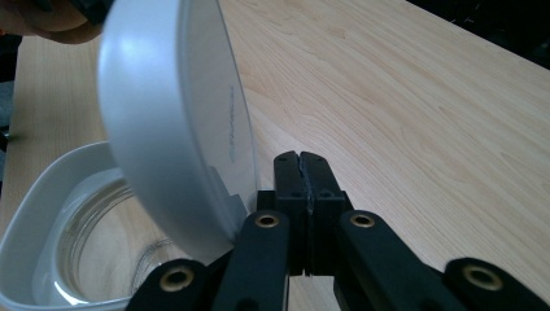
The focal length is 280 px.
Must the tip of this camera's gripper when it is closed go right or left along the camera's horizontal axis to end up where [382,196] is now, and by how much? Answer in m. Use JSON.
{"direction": "right", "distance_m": 0.082}

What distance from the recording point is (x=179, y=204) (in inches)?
3.27

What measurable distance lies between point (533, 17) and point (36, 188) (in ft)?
6.347

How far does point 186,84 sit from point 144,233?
0.177m

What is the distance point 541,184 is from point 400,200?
130 mm

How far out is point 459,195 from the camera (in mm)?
239

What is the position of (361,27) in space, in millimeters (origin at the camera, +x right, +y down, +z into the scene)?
(134, -197, 434)

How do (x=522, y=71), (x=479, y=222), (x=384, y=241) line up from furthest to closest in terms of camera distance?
(x=522, y=71), (x=479, y=222), (x=384, y=241)

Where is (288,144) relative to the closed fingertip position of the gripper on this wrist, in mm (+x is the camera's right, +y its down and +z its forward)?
(5, -17, 163)

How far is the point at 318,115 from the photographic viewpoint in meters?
0.302

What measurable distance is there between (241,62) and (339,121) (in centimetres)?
15.6

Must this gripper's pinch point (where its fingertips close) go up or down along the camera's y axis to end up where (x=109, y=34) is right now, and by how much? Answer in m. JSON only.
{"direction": "up", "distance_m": 0.040}

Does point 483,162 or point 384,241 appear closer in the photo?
point 384,241

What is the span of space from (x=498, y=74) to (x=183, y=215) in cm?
43.1

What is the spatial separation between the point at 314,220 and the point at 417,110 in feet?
0.920

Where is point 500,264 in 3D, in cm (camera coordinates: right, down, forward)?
(16.1, 7.9, 20.0)

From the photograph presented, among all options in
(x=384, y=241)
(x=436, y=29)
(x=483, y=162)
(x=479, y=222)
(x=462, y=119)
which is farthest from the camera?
(x=436, y=29)

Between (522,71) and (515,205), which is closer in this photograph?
(515,205)

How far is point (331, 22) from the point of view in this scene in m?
0.443

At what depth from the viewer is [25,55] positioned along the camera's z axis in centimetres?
37.3

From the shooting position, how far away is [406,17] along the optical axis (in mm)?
459

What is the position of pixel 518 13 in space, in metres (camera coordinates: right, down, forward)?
(1.192, -0.694, 1.374)

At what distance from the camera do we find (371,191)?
24.1cm

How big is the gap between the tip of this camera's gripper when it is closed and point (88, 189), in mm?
99

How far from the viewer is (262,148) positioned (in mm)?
271

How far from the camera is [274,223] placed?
0.071 meters

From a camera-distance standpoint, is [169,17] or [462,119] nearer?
[169,17]
